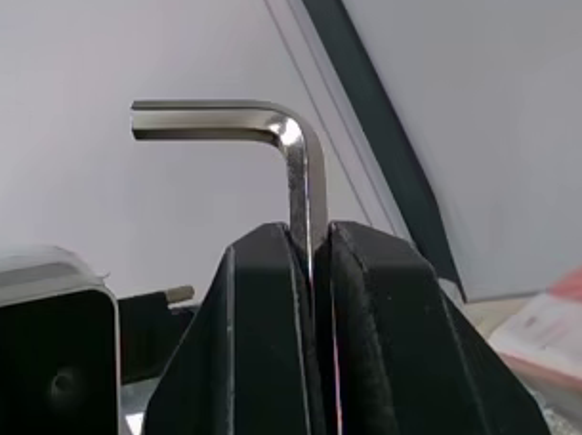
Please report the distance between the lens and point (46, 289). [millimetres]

146

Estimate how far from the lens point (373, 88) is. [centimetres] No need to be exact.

95

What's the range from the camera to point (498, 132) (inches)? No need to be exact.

34

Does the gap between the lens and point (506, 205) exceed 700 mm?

Yes.

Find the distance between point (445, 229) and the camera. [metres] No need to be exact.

0.94

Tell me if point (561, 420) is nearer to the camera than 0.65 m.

Yes.

